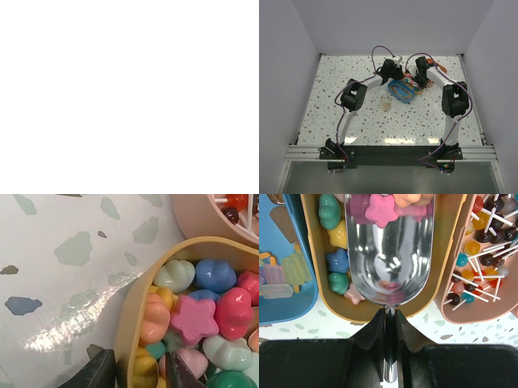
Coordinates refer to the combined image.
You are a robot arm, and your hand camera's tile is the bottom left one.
Estimate how far from the lens the candies at pixel (224,325) is. In centimetres, please. Just the number.
15.8
how far away is the yellow oval tin at pixel (123,343) from the camera in this shot
In centimetres, please. Just the number.
14.6
Give me the depth of the spot at (18,365). In centimetres, please. Just the number.
16.2
